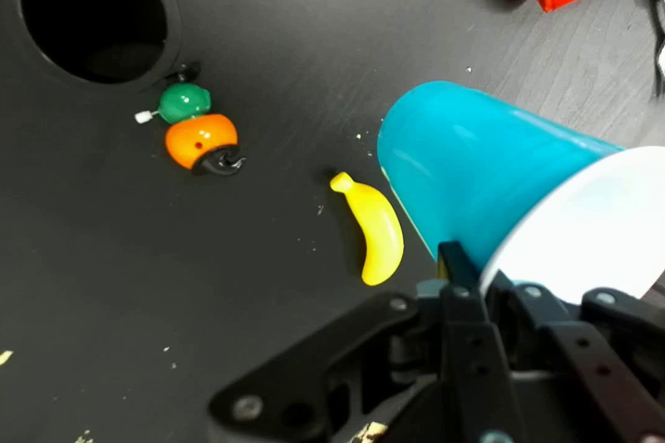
[request] Rejecting the object shown higher in the frame, which of the yellow banana or the orange toy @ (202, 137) would be chosen?
[reply] The yellow banana
[request] To pass between the blue cup and the orange toy without going around either, which side of the blue cup should the fingers skim past, right or left?
[reply] Left
[request] Would the orange toy be cut away before the middle if you cropped the photo bit by bit from its right side?
[reply] No
[request] Should the photographer's focus distance for the yellow banana be set farther or nearer compared with that for the blue cup?
[reply] Farther
[request] Someone meant to say 'the left one' of the blue cup and the yellow banana, as the camera sees them, but said 'the right one' by mistake. Which did they intend, the blue cup or the yellow banana?
[reply] The yellow banana
